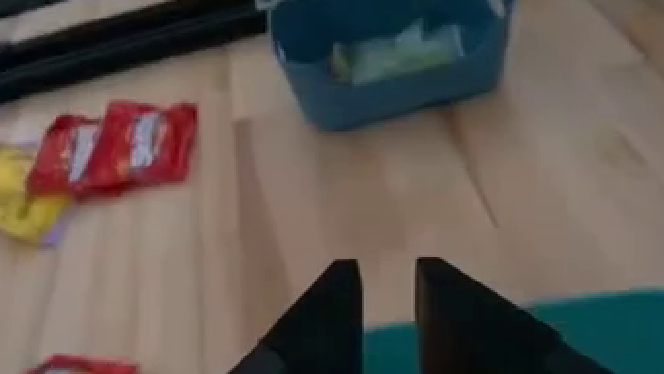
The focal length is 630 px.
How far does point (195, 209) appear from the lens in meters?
0.393

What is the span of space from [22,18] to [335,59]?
16.40 inches

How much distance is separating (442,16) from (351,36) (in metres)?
0.068

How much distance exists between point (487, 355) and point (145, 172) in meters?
0.376

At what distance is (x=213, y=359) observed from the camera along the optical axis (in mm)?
311

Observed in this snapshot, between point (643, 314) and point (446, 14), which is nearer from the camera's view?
point (643, 314)

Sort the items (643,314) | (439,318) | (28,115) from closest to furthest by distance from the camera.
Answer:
1. (439,318)
2. (643,314)
3. (28,115)

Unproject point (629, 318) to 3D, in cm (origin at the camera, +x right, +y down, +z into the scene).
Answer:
(10.7, 4.7, 22.8)

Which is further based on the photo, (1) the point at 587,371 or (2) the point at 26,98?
(2) the point at 26,98

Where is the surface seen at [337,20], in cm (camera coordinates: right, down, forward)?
(0.4, -12.2, 46.0)

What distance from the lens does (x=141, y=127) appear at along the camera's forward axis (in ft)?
1.461

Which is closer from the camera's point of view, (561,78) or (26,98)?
(561,78)

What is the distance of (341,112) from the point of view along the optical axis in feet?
1.328

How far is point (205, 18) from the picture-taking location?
0.543 m

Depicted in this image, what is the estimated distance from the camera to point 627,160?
351 millimetres

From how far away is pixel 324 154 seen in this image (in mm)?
406

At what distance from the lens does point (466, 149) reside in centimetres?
38.4

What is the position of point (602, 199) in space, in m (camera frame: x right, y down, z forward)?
(0.143, 0.007, 0.335)

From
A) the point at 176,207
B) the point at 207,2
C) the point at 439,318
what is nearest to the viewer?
the point at 439,318

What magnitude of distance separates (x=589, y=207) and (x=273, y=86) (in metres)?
0.244

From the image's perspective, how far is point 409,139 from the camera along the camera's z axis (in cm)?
40.1

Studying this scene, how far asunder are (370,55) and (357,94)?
0.032 meters

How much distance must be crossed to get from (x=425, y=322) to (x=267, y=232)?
0.276 metres
